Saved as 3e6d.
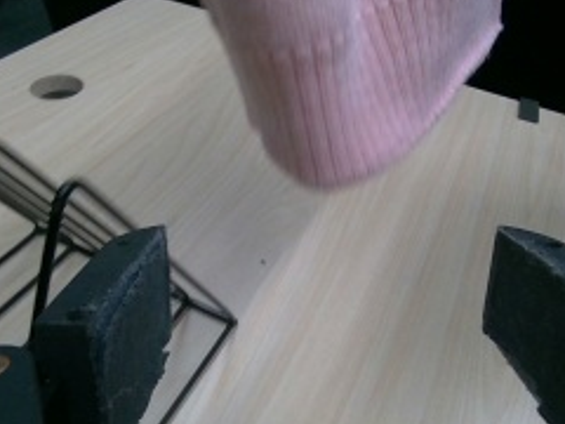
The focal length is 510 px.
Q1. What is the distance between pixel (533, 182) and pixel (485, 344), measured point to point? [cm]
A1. 19.7 centimetres

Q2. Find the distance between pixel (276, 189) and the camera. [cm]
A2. 42.1 centimetres

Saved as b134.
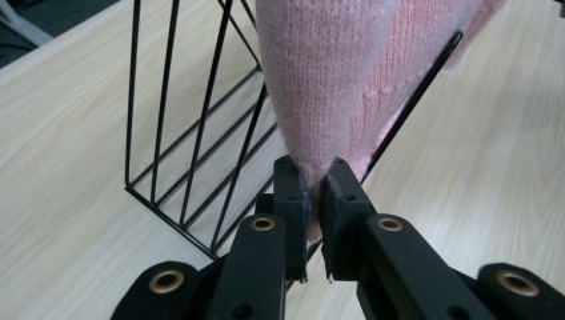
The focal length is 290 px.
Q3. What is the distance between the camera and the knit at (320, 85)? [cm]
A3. 7.3 centimetres

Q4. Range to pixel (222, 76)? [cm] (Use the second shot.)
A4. 32.5 centimetres

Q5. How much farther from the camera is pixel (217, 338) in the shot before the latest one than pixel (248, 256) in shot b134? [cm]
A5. 25.5 centimetres

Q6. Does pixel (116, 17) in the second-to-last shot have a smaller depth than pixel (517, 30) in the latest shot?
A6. No

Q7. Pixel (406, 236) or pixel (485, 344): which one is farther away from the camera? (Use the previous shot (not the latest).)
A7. Pixel (406, 236)

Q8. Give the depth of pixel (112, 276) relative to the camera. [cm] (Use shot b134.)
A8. 21.7 centimetres

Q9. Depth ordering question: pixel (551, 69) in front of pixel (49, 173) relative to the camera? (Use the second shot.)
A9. No

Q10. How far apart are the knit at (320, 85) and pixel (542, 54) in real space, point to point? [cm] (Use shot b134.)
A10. 47.9 centimetres

